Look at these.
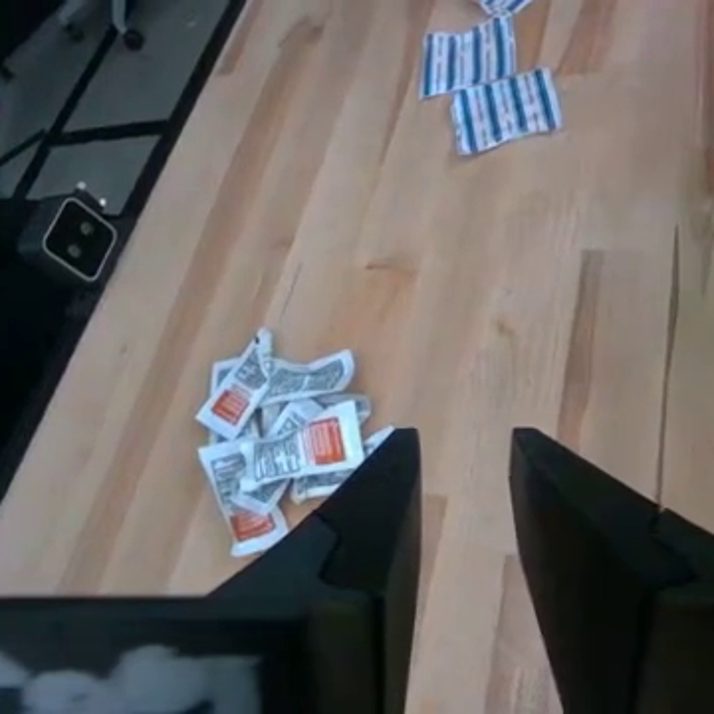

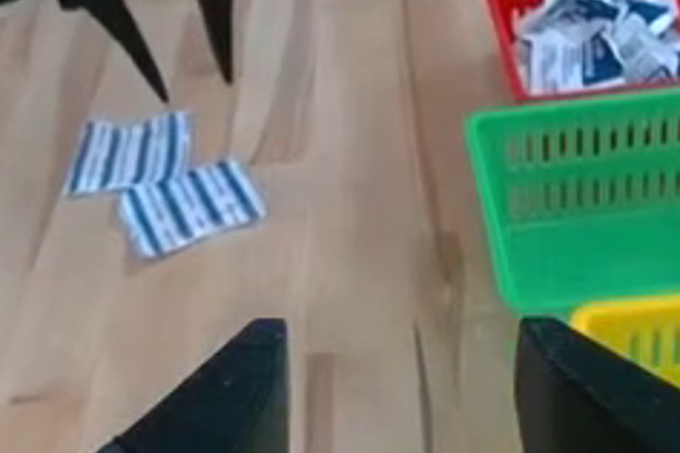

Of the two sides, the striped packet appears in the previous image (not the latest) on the right.
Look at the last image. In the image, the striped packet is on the left.
